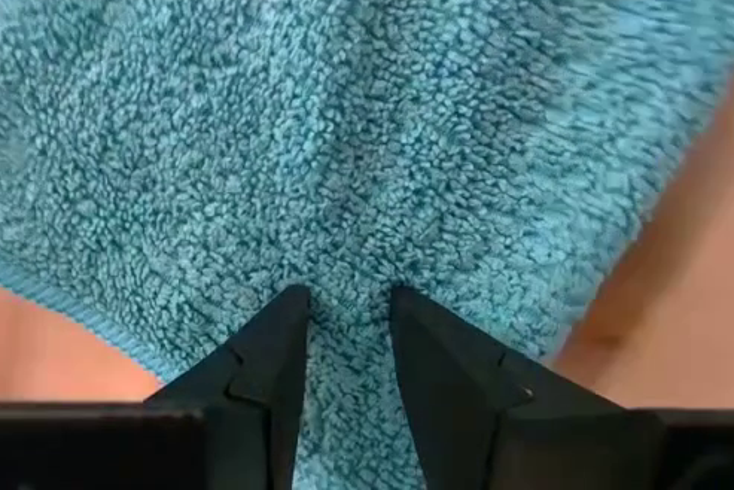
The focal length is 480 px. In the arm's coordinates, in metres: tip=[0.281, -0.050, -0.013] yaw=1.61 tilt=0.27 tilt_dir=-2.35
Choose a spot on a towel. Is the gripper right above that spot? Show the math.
Towel: at (228, 127)
Where the gripper would land: (359, 307)
Gap right in the image ≈ -0.031 m
Gap up in the image ≈ 0.040 m
Image right, in the arm's axes = (cos(yaw), sin(yaw)) = (cos(1.61), sin(1.61)) = (-0.039, 0.999)
Image up, in the arm's axes = (-sin(yaw), cos(yaw)) = (-0.999, -0.039)
Move = gap right * image right + gap up * image up = -0.031 * (-0.039, 0.999) + 0.040 * (-0.999, -0.039) = (-0.039, -0.033) m
New position = tip + move = (0.281, -0.050) + (-0.039, -0.033) = (0.242, -0.083) m
Length of the move = sqrt((-0.039)^2 + (-0.033)^2) = 0.051 m
Lined up (within 0.02 m)? 0.051 >= 0.02, so no
